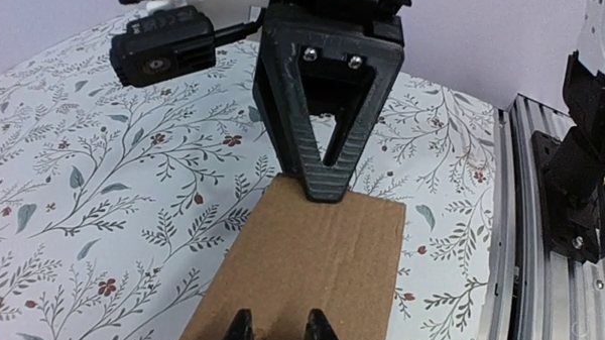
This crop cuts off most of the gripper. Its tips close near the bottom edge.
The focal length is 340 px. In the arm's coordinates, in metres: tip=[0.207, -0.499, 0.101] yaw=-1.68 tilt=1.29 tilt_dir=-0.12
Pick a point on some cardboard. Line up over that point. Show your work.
Cardboard: at (300, 256)
Spot straight below the gripper: (279, 333)
Gap right in the picture ≈ 0.008 m
Gap up in the picture ≈ 0.030 m
Picture right, in the arm's axes = (cos(yaw), sin(yaw)) = (cos(-1.68), sin(-1.68)) = (-0.109, -0.994)
Picture up, in the arm's axes = (-sin(yaw), cos(yaw)) = (0.994, -0.109)
Move = gap right * picture right + gap up * picture up = 0.008 * (-0.109, -0.994) + 0.030 * (0.994, -0.109) = (0.029, -0.011) m
Goal = tip + move = (0.207, -0.499) + (0.029, -0.011) = (0.236, -0.510) m
Length of the move = sqrt(0.029^2 + (-0.011)^2) = 0.031 m
Lined up before the move (within 0.02 m)? 0.031 >= 0.02, so no
